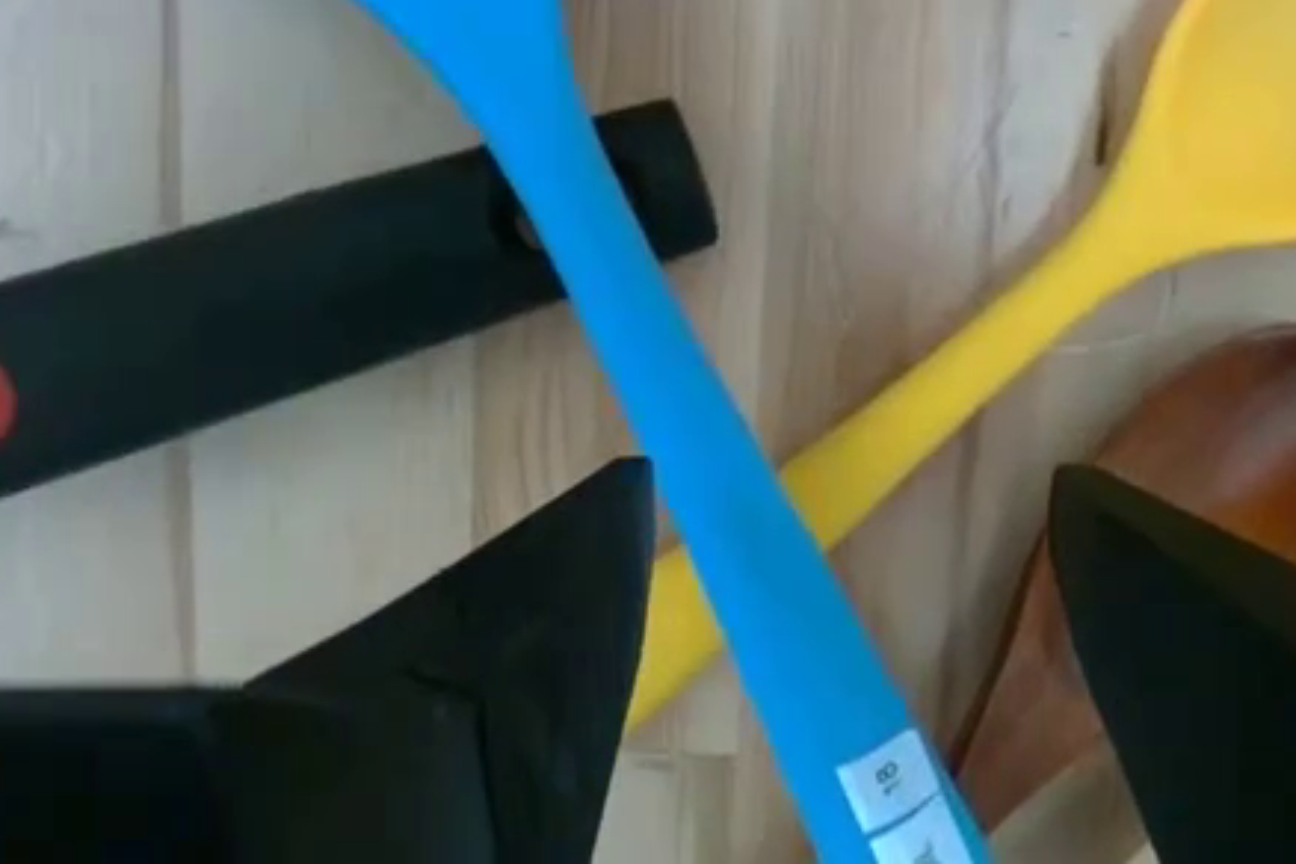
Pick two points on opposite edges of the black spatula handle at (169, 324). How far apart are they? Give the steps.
Actual span: about 2.4 cm
Opposite edges: (145, 244), (199, 423)
Span in the image = sqrt((199 - 145)^2 + (423 - 244)^2) = 187 px
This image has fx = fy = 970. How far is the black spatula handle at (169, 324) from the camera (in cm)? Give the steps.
Depth = focal length * actual span / span in the image = 970 * 2.4 / 187 = 12.4 cm
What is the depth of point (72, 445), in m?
0.123
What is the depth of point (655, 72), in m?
0.142
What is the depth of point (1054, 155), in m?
0.145
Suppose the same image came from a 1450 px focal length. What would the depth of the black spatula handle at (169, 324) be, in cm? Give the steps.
Depth = focal length * actual span / span in the image = 1450 * 2.4 / 187 = 18.6 cm
